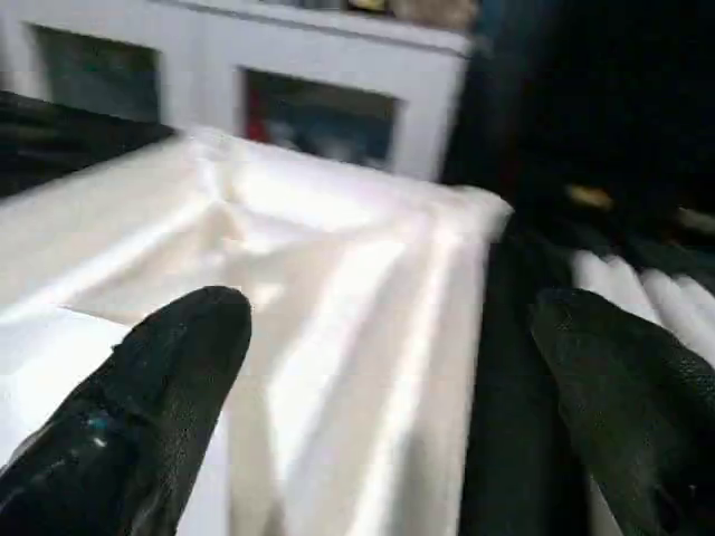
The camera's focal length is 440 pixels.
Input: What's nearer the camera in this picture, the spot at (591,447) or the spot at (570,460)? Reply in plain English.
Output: That would be the spot at (591,447).
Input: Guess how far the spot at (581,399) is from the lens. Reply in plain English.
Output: 81 millimetres from the camera.
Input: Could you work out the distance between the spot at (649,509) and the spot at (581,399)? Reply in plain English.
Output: Around 19 millimetres, point to point.
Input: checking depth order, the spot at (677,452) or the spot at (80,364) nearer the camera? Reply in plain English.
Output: Closer: the spot at (677,452)
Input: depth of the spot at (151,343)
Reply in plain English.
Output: About 74 millimetres from the camera.
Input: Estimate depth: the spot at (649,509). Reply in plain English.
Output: About 67 millimetres from the camera.
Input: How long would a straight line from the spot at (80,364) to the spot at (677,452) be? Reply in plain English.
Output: 210 millimetres or so.
